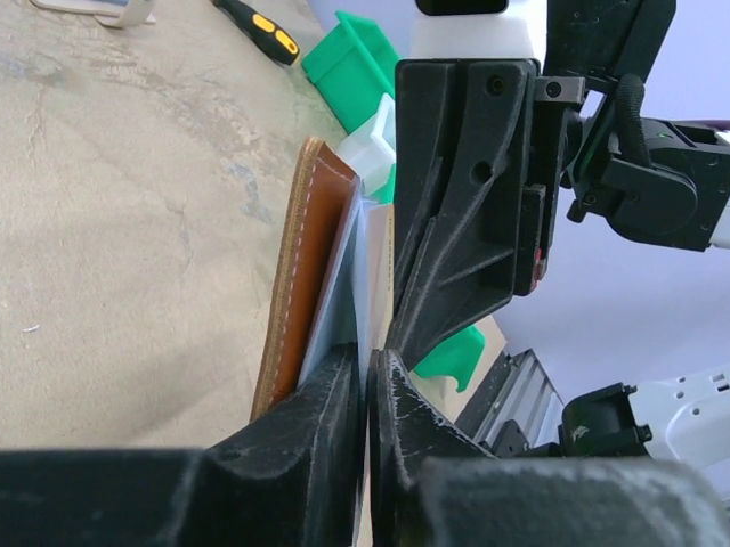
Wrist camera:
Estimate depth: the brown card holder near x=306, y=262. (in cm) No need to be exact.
About 10cm.

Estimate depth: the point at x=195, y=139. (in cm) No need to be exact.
About 38cm.

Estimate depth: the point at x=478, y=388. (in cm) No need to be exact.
About 56cm.

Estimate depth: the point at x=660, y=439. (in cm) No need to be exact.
About 36cm.

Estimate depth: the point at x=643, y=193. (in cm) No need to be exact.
About 25cm.

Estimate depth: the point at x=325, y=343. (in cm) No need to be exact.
About 11cm.

